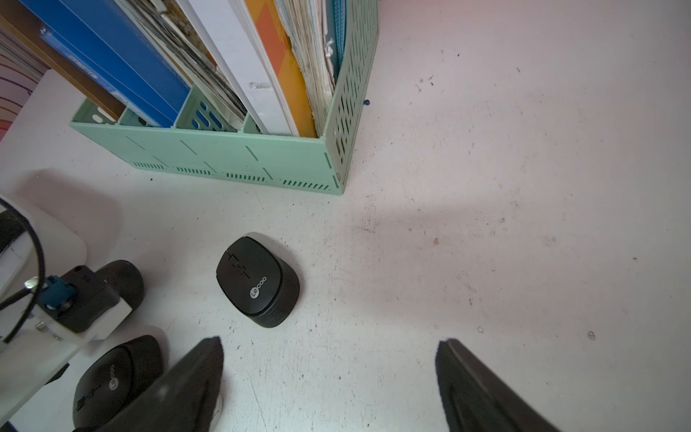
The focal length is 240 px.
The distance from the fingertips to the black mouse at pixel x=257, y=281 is 6in.
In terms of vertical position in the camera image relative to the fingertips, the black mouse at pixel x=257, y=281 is further up.
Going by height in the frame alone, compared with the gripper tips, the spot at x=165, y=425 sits lower.
